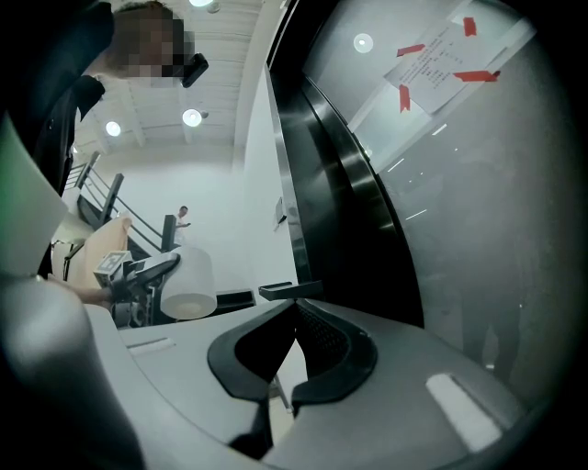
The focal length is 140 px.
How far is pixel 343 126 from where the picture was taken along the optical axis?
43.5 centimetres

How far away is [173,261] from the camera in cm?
18.2

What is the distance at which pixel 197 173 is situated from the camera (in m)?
3.589

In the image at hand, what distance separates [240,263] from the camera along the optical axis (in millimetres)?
3158

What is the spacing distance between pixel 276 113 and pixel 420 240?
2.300 ft

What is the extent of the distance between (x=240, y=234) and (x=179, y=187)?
238.7 centimetres

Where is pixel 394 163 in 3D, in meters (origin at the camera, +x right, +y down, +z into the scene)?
(0.264, -0.179, 0.300)

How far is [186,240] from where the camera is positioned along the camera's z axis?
2945 millimetres

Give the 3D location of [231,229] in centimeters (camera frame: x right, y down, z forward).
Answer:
(-164.2, -3.1, 337.8)

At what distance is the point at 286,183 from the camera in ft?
1.303

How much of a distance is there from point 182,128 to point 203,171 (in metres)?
2.052

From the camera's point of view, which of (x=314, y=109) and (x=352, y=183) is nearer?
(x=352, y=183)

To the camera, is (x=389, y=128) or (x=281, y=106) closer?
(x=389, y=128)

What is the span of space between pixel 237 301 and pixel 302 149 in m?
2.169

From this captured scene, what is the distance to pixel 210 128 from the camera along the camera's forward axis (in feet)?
12.315

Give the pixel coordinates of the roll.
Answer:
(189, 285)

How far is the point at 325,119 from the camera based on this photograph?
522 mm

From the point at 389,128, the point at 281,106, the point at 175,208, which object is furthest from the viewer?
the point at 175,208
